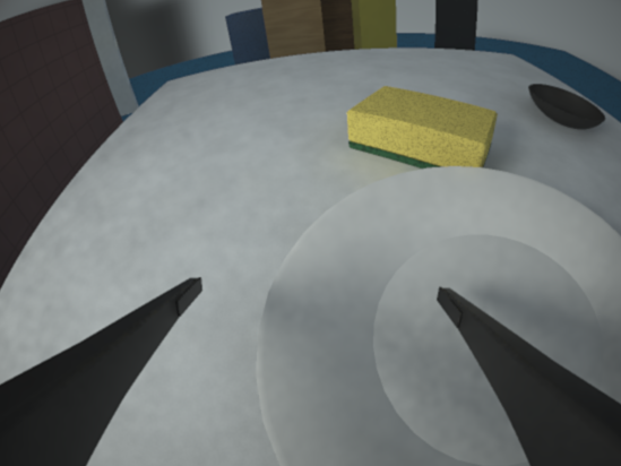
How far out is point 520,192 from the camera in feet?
0.502

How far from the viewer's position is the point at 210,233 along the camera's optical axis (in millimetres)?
183

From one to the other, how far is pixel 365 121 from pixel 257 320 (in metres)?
0.152

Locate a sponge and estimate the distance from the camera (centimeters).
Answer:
[421, 129], 18.3 centimeters

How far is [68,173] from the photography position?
0.409 meters

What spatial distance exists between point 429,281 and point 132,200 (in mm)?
226

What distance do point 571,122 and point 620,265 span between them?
0.195 meters

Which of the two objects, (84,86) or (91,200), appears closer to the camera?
(91,200)

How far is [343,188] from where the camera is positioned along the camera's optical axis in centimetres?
19.8

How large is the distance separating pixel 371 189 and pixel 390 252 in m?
0.039

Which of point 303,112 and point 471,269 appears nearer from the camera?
point 471,269

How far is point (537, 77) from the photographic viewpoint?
35.5 cm

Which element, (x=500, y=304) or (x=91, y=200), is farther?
(x=91, y=200)

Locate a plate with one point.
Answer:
[403,363]

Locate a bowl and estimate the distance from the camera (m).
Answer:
(566,104), 0.258 m

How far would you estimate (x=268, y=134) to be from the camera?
26.7cm

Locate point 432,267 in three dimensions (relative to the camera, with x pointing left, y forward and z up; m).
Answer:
(-0.060, 0.141, -0.017)

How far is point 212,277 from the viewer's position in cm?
15.9

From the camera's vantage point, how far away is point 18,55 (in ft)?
0.834

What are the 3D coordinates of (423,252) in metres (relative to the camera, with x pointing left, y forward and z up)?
(-0.057, 0.148, -0.010)
